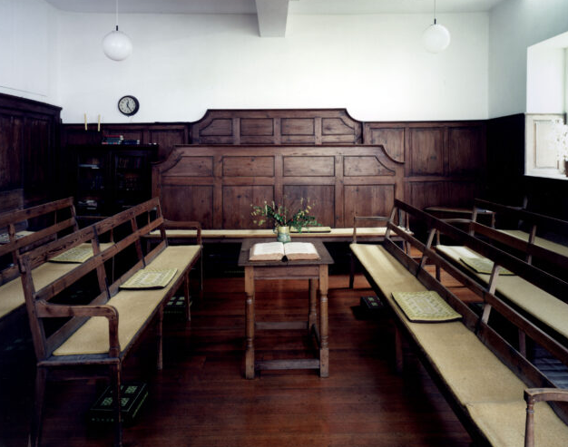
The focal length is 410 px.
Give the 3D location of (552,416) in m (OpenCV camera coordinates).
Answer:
(1.01, 0.73, 1.53)

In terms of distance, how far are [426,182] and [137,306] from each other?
591 cm

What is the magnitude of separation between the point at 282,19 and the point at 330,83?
1415 mm

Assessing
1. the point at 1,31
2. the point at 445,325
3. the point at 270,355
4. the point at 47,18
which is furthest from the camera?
the point at 47,18

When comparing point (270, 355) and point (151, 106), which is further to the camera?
point (151, 106)

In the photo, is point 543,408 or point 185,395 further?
point 185,395

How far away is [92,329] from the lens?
2283 millimetres

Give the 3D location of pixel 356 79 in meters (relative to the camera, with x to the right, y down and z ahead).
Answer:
(1.26, -2.51, 7.10)

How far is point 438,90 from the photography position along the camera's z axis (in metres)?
7.11

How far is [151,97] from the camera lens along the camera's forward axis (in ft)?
23.3

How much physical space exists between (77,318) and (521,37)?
22.5ft

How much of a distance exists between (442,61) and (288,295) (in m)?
5.24

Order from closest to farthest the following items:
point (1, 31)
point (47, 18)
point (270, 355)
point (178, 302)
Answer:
point (270, 355), point (178, 302), point (1, 31), point (47, 18)

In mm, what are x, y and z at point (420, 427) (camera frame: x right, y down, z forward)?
(746, 1115, 2228)

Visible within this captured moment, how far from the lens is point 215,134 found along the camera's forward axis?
7.09 metres

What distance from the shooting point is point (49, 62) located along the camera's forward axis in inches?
263

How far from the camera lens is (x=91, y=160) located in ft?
22.1

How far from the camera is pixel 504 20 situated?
6.50 m

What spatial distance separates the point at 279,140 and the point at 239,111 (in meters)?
0.85

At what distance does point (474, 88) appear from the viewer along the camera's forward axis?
708 cm

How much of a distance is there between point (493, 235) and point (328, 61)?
4.96 metres

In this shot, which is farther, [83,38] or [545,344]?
[83,38]

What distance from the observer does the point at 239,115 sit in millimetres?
7068
